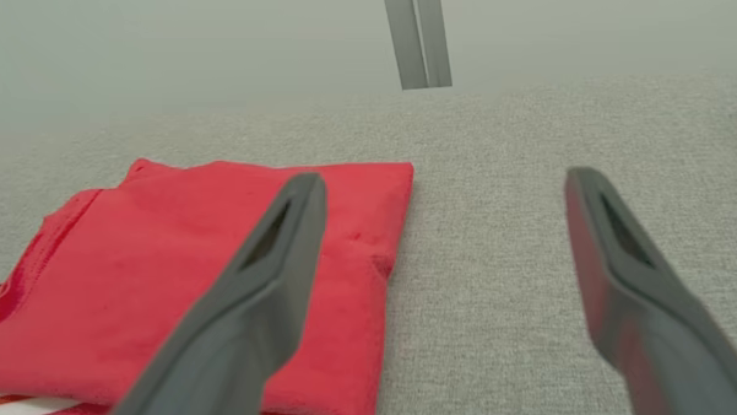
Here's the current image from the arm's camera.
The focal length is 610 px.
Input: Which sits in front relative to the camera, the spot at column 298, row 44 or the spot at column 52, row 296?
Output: the spot at column 52, row 296
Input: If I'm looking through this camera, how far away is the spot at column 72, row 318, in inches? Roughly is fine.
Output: 12 inches
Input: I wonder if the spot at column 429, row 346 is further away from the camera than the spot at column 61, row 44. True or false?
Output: false
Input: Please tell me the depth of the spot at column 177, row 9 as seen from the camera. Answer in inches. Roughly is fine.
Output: 35 inches
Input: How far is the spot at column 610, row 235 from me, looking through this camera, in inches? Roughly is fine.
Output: 3 inches
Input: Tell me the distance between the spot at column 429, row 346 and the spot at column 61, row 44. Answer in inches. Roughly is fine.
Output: 37 inches
